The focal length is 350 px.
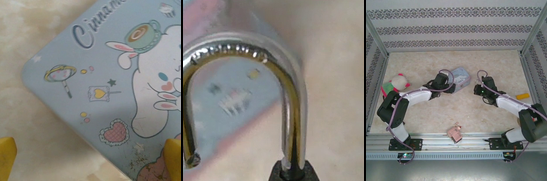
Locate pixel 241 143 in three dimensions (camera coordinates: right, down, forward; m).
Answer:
(-0.019, 0.031, 0.202)

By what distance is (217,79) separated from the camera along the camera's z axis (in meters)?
0.154

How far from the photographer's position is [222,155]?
20.6 centimetres

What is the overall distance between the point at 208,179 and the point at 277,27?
101 mm

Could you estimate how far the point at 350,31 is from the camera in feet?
0.626

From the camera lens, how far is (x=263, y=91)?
0.590ft

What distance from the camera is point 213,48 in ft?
0.232

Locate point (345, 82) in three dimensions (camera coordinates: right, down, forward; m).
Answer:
(0.038, -0.004, 0.183)

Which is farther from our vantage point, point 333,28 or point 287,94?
point 333,28

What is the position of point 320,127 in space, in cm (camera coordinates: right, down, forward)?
(2.5, 2.0, 18.2)

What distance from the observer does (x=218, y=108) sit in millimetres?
172

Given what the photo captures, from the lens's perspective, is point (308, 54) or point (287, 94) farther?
point (308, 54)

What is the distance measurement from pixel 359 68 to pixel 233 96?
6.7 cm

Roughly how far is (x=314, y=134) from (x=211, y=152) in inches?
2.48

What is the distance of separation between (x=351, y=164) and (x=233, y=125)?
6.8cm

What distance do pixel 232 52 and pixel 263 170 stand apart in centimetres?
13.0

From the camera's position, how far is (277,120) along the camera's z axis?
19.6cm

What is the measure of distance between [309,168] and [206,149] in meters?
0.122

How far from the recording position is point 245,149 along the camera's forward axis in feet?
0.655

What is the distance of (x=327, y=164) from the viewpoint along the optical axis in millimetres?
173
